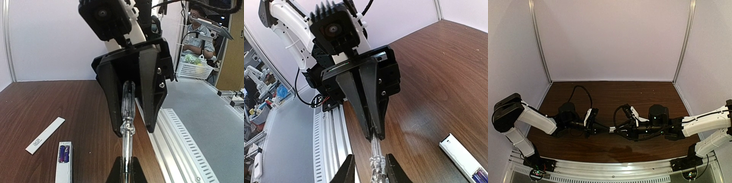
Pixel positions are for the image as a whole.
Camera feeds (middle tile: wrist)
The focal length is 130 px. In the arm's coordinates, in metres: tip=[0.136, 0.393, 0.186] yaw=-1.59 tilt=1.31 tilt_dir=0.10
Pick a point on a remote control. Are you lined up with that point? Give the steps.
Remote control: at (459, 157)
Going straight down, the gripper lands at: (369, 159)
Gap right in the picture ≈ 0.103 m
Gap up in the picture ≈ 0.014 m
Picture right, in the arm's axes = (cos(yaw), sin(yaw)) = (cos(-1.59), sin(-1.59)) = (-0.019, -1.000)
Picture up, in the arm's axes = (-sin(yaw), cos(yaw)) = (1.000, -0.019)
Move = gap right × picture right + gap up × picture up = 0.103 × (-0.019, -1.000) + 0.014 × (1.000, -0.019) = (0.012, -0.103) m
New position = tip + move = (0.136, 0.393) + (0.012, -0.103) = (0.148, 0.290) m
Distance to move = √(0.012² + (-0.103)²) = 0.104 m
Lined up (within 0.02 m)? 0.104 ≥ 0.02, so no
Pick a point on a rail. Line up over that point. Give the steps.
Rail: at (326, 133)
Going straight down, the gripper lands at: (369, 159)
Gap right in the picture ≈ -0.218 m
Gap up in the picture ≈ 0.165 m
Picture right, in the arm's axes = (cos(yaw), sin(yaw)) = (cos(-1.59), sin(-1.59)) = (-0.019, -1.000)
Picture up, in the arm's axes = (-sin(yaw), cos(yaw)) = (1.000, -0.019)
Move = gap right × picture right + gap up × picture up = -0.218 × (-0.019, -1.000) + 0.165 × (1.000, -0.019) = (0.169, 0.215) m
New position = tip + move = (0.136, 0.393) + (0.169, 0.215) = (0.305, 0.608) m
Distance to move = √(0.169² + 0.215²) = 0.273 m
Already lined up (within 0.02 m)? 0.273 ≥ 0.02, so no
